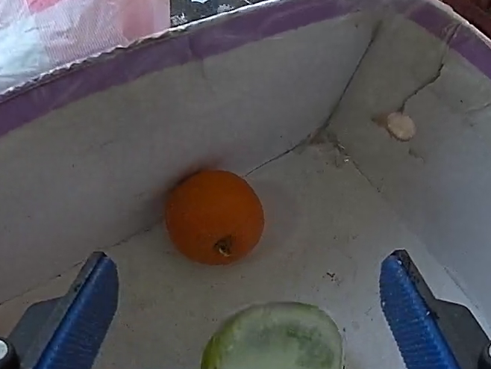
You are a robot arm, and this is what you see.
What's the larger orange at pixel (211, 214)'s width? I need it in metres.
Approximately 0.043 m.
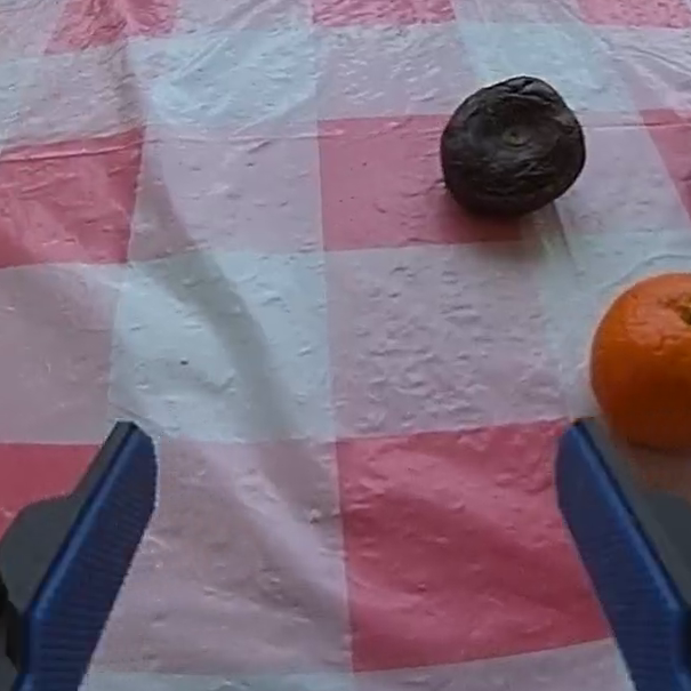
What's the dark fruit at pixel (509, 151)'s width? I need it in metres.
Approximately 0.041 m.
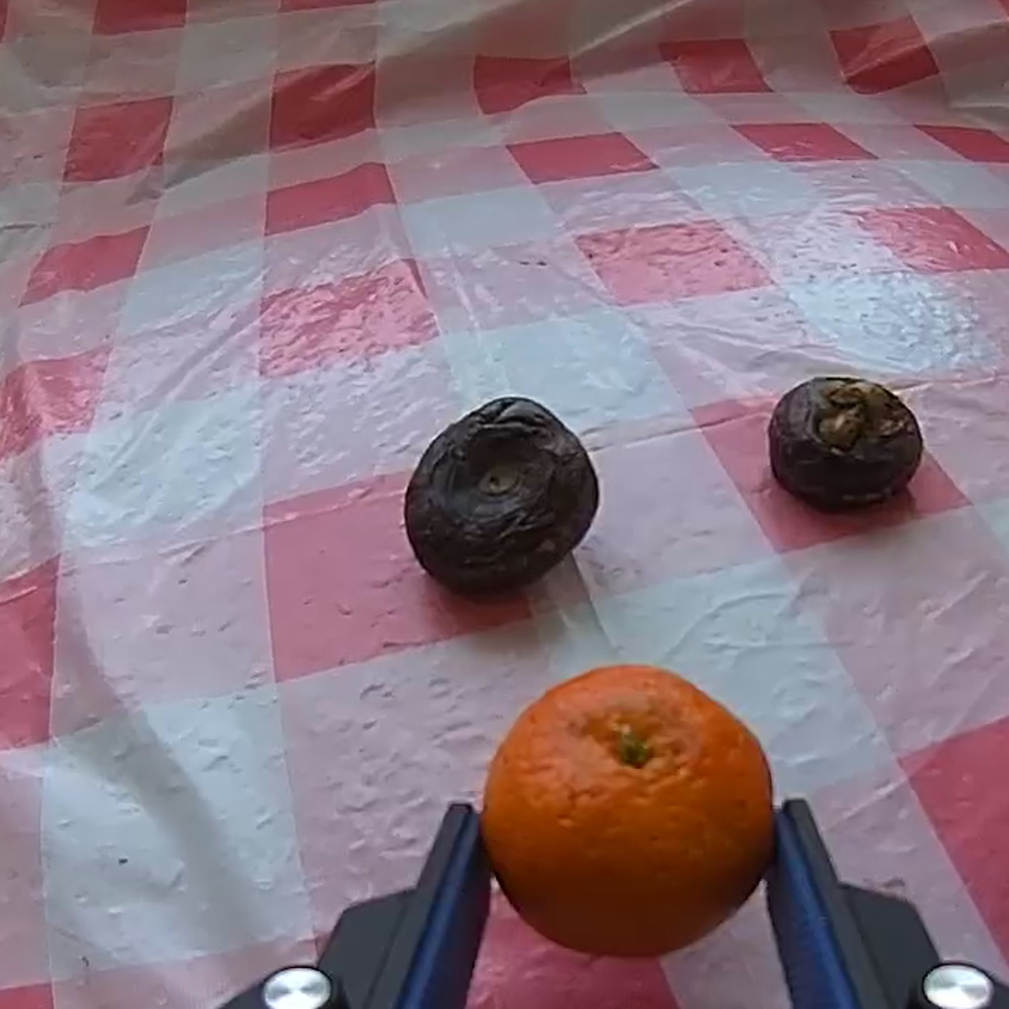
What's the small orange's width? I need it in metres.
Approximately 0.037 m.
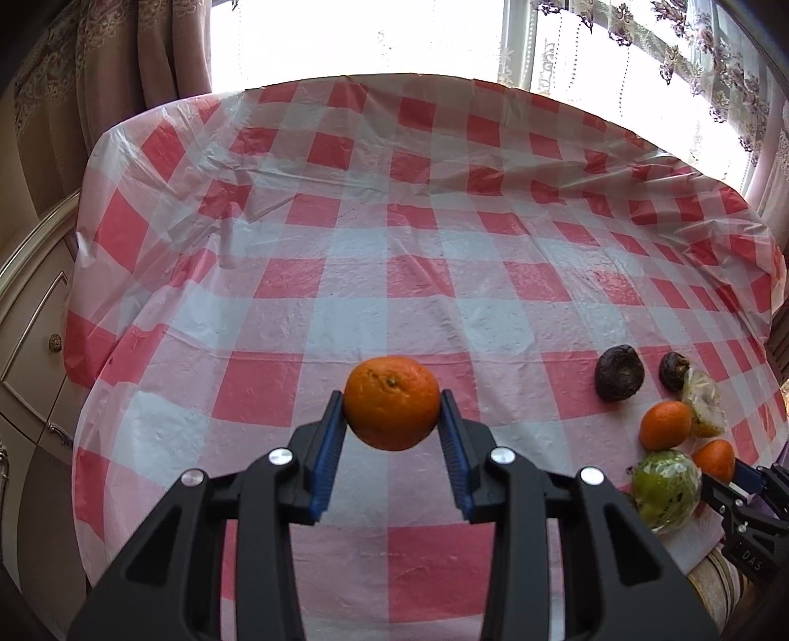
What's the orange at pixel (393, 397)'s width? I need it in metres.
Approximately 0.034 m.
